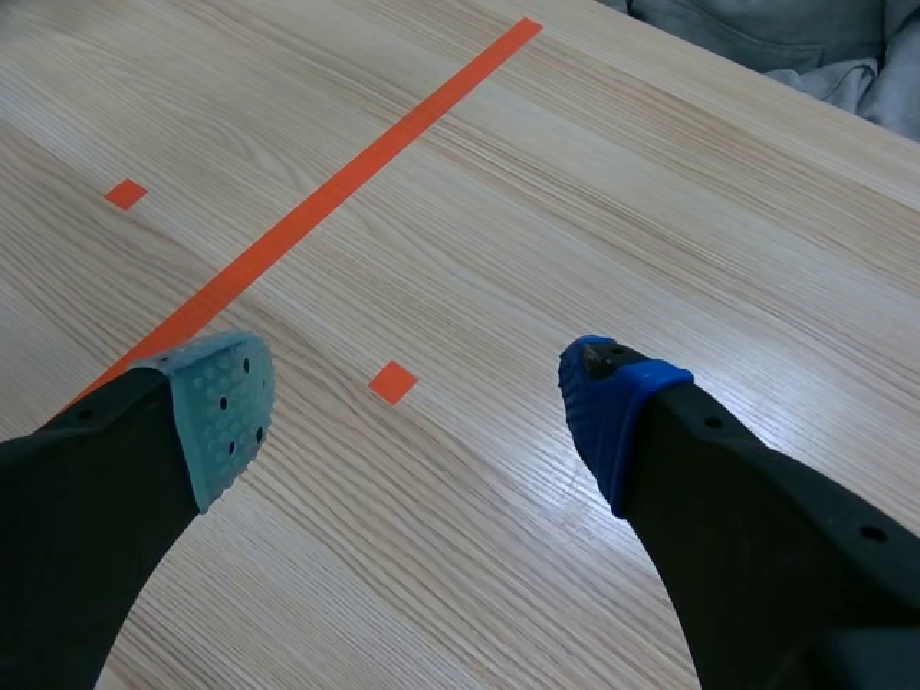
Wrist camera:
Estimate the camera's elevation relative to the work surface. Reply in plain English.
The camera is at 28.0 cm.
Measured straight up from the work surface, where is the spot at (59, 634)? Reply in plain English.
It's 19.2 cm up.
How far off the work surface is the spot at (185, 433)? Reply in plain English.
It's 18.0 cm up.
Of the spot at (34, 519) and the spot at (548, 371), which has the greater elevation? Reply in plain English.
The spot at (34, 519) is higher.
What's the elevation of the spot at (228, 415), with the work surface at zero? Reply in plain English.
Its height is 17.0 cm.
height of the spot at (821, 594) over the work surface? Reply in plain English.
It's 21.1 cm up.
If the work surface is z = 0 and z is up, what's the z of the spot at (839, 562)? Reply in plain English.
Its height is 21.5 cm.
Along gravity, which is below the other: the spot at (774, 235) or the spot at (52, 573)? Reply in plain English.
The spot at (774, 235) is lower.
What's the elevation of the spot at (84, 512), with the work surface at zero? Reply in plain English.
Its height is 19.7 cm.
